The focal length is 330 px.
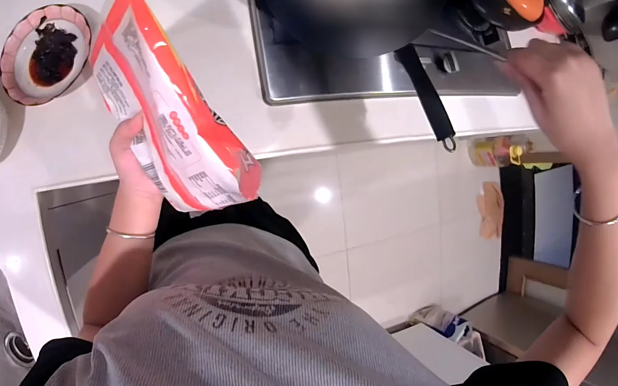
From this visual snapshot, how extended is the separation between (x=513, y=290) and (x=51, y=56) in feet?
8.80

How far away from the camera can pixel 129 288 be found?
1.089 feet

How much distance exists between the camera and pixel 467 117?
698 mm

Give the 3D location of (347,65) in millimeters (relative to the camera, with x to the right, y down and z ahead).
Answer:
(93, -291, 716)

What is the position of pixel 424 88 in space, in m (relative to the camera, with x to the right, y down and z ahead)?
(0.162, -0.141, 0.418)

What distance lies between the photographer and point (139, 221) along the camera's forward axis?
0.34m

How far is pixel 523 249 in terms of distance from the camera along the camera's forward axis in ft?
6.82

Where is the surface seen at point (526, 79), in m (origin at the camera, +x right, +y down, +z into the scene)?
(0.180, -0.088, 0.213)

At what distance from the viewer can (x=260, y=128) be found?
0.52 m

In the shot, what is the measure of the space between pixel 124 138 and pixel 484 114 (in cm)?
76.5

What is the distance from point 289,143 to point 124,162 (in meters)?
0.29

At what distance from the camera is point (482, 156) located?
175.4 cm

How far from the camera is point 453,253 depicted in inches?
70.09

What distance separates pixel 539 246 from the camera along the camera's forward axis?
90.40 inches

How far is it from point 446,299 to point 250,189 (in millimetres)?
1864

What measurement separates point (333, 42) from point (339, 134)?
257 millimetres

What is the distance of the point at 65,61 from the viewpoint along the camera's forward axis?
39.0 centimetres
